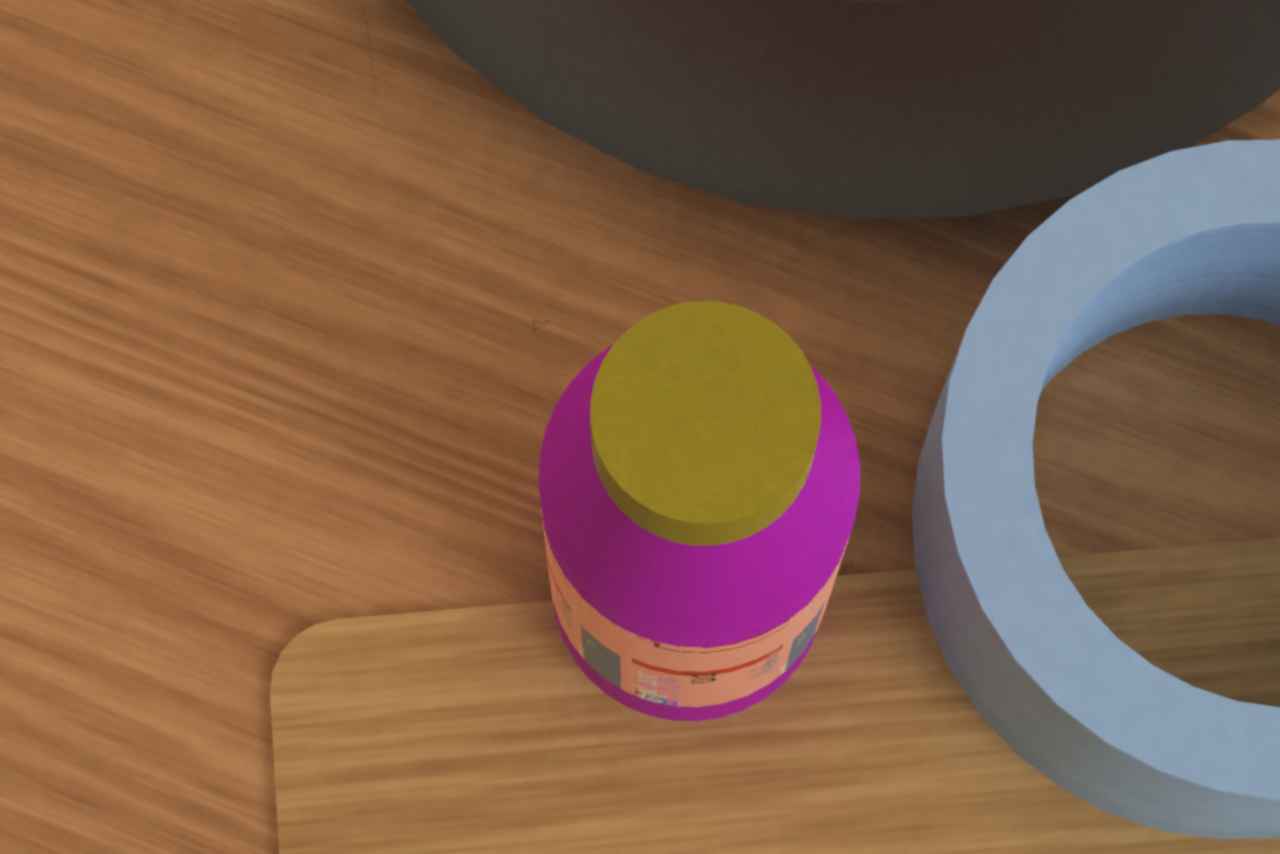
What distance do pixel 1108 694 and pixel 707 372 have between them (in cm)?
9.3

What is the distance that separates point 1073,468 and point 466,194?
4.50 inches

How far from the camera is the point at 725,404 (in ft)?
1.24

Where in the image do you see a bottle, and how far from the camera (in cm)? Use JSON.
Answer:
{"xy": [696, 510], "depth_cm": 37.4}

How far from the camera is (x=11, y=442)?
0.49 meters

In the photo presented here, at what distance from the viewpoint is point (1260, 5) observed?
0.50m

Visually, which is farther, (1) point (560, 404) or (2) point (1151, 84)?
(2) point (1151, 84)

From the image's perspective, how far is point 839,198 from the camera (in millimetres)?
485

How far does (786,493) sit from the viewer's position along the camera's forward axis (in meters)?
0.38

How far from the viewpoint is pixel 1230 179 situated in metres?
0.45

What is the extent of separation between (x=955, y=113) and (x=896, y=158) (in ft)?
0.05

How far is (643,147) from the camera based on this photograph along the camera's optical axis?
487 mm

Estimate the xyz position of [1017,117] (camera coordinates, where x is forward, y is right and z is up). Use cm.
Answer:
(49.3, 6.4, 5.2)

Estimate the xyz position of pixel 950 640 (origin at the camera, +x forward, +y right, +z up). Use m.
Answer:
(0.470, 0.050, -0.035)

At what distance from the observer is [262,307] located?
0.50 meters

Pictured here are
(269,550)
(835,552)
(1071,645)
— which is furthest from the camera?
(269,550)

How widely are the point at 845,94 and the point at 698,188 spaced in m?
0.03

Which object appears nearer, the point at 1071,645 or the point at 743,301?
the point at 1071,645
